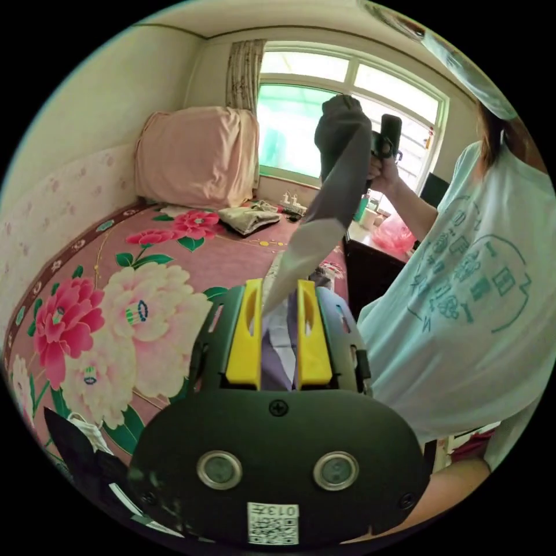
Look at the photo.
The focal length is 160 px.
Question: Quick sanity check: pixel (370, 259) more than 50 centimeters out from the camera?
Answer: Yep.

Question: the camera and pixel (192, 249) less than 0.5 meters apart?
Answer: Nope.

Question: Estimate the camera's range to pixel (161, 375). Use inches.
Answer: 13.2 inches.

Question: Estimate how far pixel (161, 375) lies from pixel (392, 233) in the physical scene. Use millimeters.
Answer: 1436 millimeters.

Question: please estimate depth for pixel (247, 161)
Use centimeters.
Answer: 115.5 centimeters.

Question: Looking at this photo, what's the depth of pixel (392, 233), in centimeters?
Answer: 97.4 centimeters.

